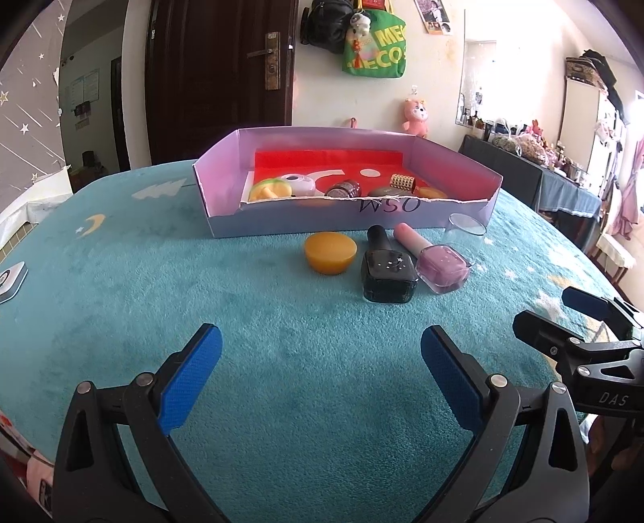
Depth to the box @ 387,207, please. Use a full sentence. Measured from the camera, the box @ 387,207 is 203 mm away.
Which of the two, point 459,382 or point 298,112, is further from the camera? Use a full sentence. Comparing point 459,382 with point 298,112, the object at greater depth is point 298,112.
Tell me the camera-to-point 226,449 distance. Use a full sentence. Point 226,449 has a depth from the camera of 76 mm.
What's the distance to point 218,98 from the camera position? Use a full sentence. The distance between the lens and point 218,98 is 845 mm.
